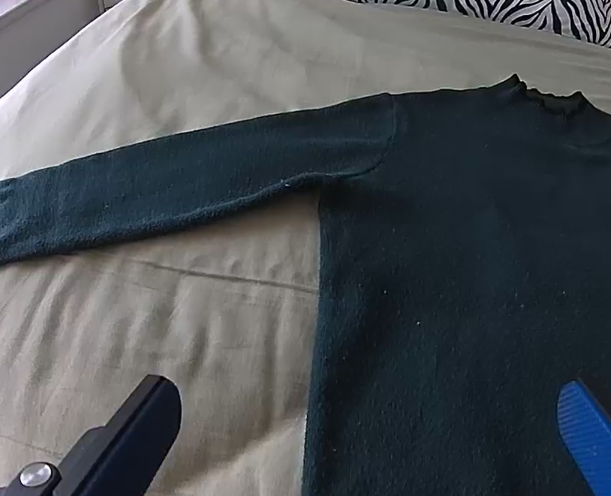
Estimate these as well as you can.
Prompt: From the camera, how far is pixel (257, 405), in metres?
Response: 0.251 metres.

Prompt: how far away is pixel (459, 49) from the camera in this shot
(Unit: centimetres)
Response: 60.0 centimetres.

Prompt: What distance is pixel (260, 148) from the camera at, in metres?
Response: 0.408 metres.

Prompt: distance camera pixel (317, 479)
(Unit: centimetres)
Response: 21.2 centimetres.

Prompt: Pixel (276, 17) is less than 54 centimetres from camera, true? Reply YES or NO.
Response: NO.

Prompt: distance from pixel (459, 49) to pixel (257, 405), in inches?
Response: 22.5 inches.

